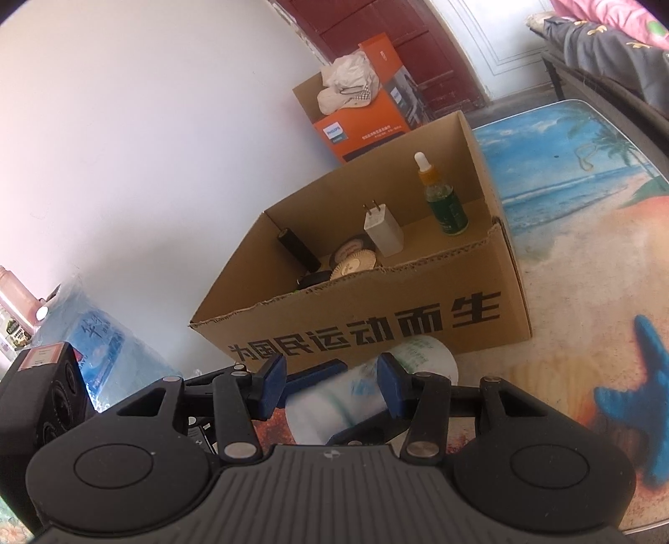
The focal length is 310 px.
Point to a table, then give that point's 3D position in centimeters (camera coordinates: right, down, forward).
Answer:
(586,260), at (21.0, -2.1, 19.4)

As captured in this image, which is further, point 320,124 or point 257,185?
point 320,124

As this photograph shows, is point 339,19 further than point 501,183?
Yes

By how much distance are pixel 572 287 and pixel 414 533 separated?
238 mm

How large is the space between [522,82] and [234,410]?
2.16 m

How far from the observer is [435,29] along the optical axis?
129.8cm

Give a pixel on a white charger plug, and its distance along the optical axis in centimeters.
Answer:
[383, 232], 34.8 centimeters

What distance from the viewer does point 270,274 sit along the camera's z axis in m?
0.41

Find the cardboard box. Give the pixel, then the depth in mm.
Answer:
(376, 309), 202 mm

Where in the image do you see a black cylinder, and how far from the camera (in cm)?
[297,248], 42.9 cm

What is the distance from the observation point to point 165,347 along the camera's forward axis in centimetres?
80.0

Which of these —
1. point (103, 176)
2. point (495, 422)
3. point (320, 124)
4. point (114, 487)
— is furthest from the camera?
point (320, 124)

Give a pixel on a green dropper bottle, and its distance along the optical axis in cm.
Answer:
[445,201], 29.2 cm

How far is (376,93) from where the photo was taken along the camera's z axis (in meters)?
1.09

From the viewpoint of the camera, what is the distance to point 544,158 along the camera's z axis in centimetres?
30.5

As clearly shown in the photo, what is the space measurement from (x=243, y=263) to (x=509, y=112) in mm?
1746

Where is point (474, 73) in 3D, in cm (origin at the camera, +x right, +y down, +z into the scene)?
(87.2, -129.0, 143.7)

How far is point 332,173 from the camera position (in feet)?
1.21

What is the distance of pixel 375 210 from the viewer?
364 millimetres

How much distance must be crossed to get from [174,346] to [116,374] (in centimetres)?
35.2

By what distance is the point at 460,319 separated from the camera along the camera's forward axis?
0.624 feet

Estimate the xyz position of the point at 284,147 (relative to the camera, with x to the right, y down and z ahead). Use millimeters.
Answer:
(-214, -620, 1301)
